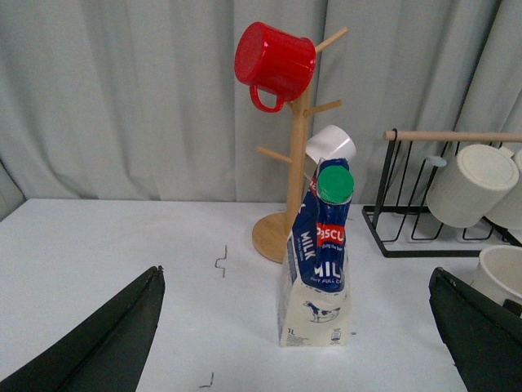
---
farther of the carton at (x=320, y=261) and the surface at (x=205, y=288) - the surface at (x=205, y=288)
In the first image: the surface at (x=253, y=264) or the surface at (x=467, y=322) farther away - the surface at (x=253, y=264)
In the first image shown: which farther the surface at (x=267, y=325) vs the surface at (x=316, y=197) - the surface at (x=267, y=325)
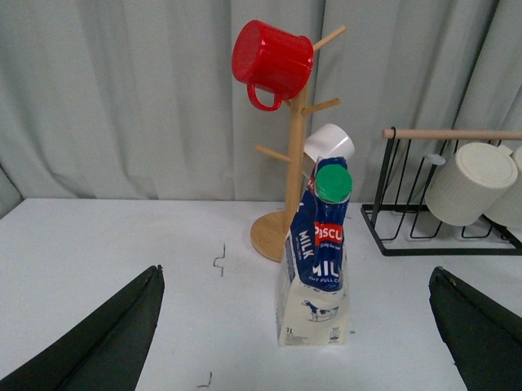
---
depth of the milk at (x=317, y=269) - 27.7 cm
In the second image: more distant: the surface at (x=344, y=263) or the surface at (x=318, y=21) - the surface at (x=318, y=21)
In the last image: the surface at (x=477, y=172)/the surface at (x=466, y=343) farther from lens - the surface at (x=477, y=172)
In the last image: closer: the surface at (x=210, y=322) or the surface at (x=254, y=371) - the surface at (x=254, y=371)
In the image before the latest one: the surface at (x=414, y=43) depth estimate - 46.2 cm
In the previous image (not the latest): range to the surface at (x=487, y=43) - 46.3 cm
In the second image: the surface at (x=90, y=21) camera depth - 42.8 cm
